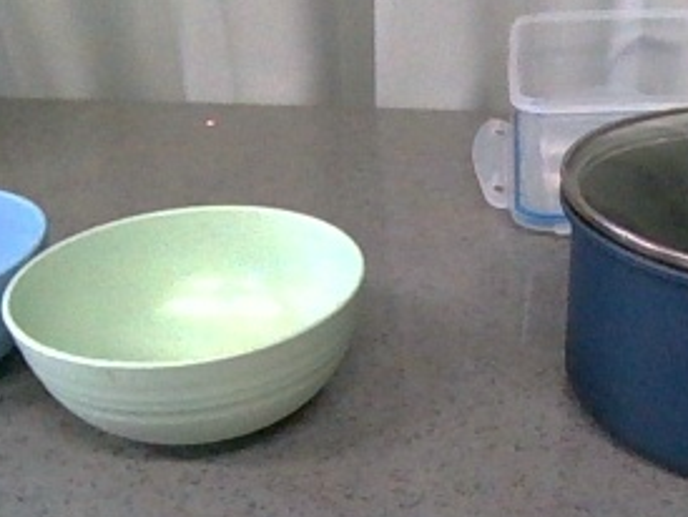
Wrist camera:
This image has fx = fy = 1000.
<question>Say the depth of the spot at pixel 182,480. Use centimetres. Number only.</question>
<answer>37.0</answer>
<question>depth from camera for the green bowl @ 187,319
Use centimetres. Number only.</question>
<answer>44.8</answer>
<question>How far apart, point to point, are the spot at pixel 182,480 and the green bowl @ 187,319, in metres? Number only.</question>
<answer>0.095</answer>
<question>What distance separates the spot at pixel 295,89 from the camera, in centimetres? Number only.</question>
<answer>79.4</answer>
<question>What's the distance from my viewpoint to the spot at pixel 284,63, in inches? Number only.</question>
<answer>31.0</answer>
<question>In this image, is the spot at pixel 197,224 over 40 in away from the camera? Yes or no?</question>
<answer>no</answer>
